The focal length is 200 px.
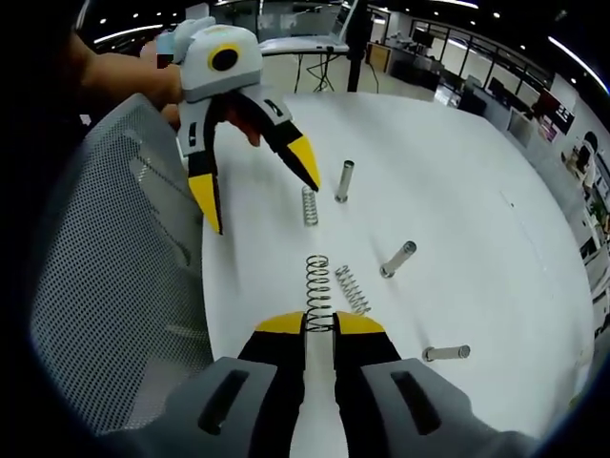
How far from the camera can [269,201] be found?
0.250 m

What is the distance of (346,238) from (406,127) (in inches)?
14.16

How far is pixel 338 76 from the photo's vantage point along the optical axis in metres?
2.559

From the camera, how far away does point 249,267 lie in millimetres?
199

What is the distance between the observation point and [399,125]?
0.406m

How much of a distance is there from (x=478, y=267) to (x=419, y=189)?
0.499 ft

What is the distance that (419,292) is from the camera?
0.623ft

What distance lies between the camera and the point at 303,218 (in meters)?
0.237

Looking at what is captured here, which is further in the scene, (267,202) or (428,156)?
(428,156)

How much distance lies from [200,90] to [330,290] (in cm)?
22.2

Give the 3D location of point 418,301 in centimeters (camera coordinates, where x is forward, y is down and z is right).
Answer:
(18.3, 8.2, 11.3)

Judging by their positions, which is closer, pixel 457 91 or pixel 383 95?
pixel 383 95

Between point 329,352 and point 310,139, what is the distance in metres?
0.322

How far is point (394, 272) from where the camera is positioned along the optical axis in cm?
19.4

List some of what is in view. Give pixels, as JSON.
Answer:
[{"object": "mesh chair", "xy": [115, 248]}, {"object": "spring", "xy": [319, 287]}]

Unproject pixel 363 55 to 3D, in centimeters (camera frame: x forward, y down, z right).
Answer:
(48.8, -57.3, 17.2)

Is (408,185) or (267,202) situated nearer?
(267,202)

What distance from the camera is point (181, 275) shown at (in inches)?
8.48
